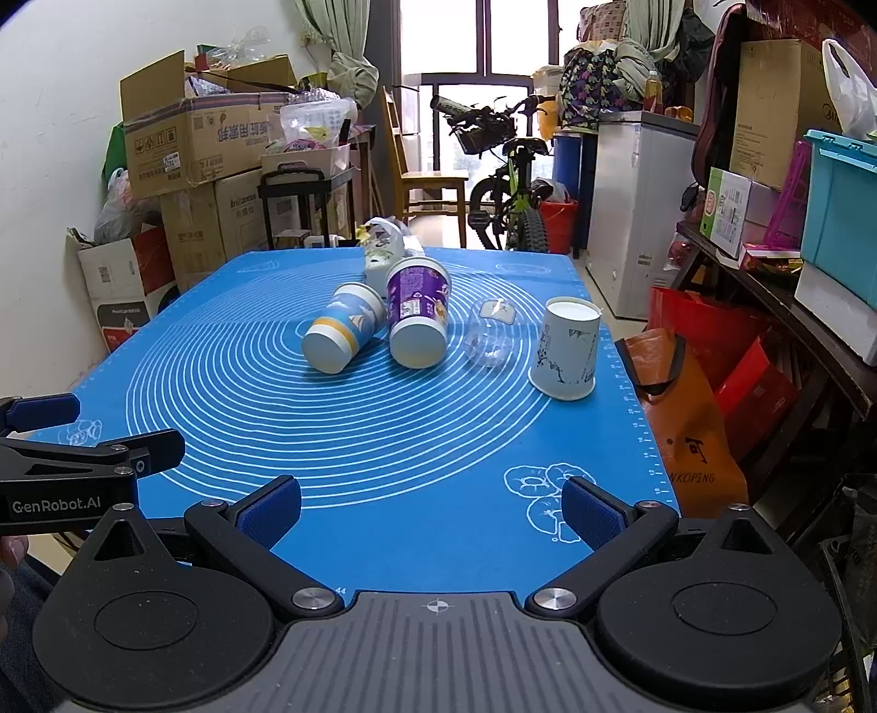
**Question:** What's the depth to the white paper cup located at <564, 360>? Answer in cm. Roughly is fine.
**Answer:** 36 centimetres

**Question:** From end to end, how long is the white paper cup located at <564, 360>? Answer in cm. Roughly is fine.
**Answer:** 10 centimetres

